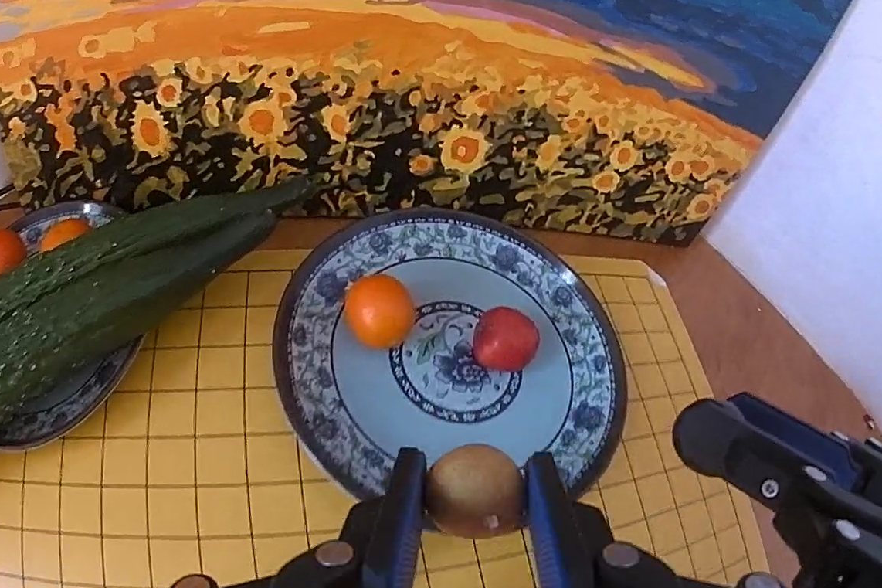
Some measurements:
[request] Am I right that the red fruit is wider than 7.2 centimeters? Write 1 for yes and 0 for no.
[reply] 0
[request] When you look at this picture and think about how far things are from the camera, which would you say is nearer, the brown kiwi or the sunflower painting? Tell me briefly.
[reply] Looks like the brown kiwi.
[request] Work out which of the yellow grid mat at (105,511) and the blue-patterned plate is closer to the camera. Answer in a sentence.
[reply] The closer one is the yellow grid mat.
